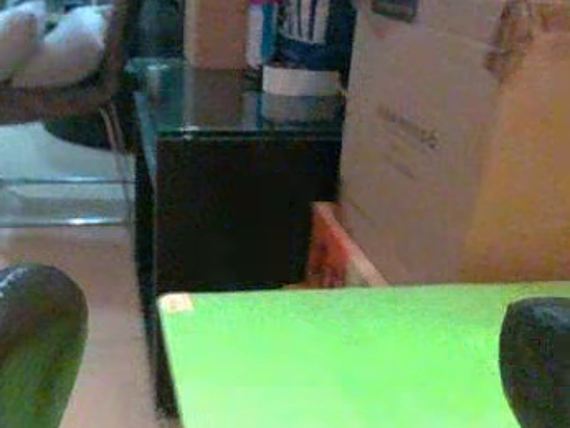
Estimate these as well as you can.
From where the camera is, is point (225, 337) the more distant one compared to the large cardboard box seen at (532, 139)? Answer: No
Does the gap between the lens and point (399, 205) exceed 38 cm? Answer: Yes
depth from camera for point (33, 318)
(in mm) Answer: 80 mm
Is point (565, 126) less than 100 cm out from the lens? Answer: Yes
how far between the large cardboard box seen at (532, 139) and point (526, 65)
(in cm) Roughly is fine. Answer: 7 cm
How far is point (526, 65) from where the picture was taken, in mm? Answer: 587 mm
